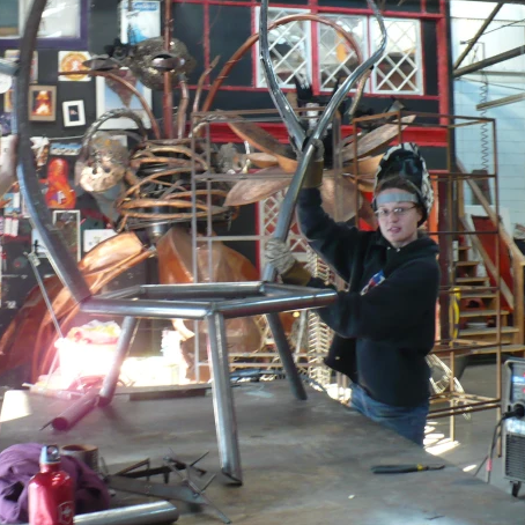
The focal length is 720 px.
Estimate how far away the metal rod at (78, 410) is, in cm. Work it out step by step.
Opposite edges: (52, 429), (99, 392)
Physical size ≈ 16.4 cm
Size in pixels = sqrt((99 - 52)^2 + (429 - 392)^2) = 60 px
Distance = focal length * physical size / size in pixels = 720 * 16.4 / 60 = 196.8 cm
